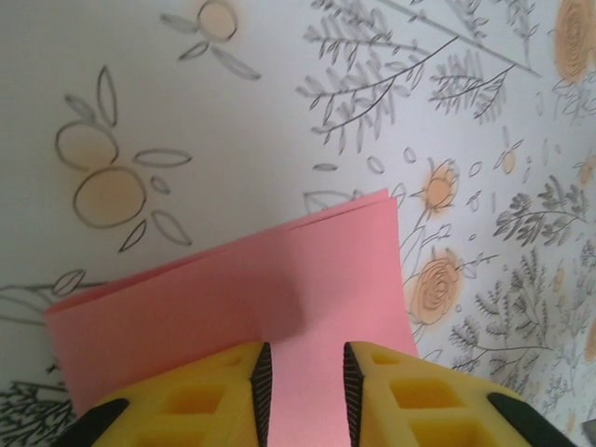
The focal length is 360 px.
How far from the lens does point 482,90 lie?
0.440 ft

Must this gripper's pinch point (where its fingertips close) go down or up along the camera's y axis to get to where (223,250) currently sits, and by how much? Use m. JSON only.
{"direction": "up", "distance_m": 0.028}

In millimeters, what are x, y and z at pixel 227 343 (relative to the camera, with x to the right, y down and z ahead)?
(-18, 29, 89)

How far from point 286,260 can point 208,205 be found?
26mm

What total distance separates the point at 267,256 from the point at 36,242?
4.8 cm

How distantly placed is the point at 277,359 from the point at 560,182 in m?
0.18

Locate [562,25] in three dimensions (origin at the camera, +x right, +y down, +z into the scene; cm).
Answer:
(11.7, -8.9, 16.1)

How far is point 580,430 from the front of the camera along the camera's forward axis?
0.930 ft

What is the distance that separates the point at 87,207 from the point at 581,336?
30.7 centimetres

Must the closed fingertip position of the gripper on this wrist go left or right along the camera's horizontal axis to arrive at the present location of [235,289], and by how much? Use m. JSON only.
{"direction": "left", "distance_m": 0.018}

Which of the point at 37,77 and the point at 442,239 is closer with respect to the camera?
the point at 37,77

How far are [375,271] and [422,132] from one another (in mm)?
48

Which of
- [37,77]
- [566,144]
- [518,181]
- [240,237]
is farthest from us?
[566,144]

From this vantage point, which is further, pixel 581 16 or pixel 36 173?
pixel 581 16

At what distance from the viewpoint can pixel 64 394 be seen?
2.77 inches

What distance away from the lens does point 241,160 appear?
0.275 feet

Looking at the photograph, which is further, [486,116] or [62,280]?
[486,116]

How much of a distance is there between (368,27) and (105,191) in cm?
7.9

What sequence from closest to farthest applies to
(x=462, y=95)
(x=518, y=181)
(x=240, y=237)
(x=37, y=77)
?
1. (x=37, y=77)
2. (x=240, y=237)
3. (x=462, y=95)
4. (x=518, y=181)

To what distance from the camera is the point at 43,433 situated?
0.228 feet

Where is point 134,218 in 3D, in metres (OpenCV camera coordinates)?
(-0.033, -0.001, 0.072)

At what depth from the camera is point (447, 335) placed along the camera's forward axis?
0.485 feet

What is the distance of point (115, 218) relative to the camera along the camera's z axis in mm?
70

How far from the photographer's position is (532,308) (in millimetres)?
193

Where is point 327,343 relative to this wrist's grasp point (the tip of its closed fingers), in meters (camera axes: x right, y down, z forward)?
(0.006, 0.001, 0.015)

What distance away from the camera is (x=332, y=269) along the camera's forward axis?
10.5cm

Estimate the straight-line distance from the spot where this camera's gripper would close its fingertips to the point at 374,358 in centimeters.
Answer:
2.1
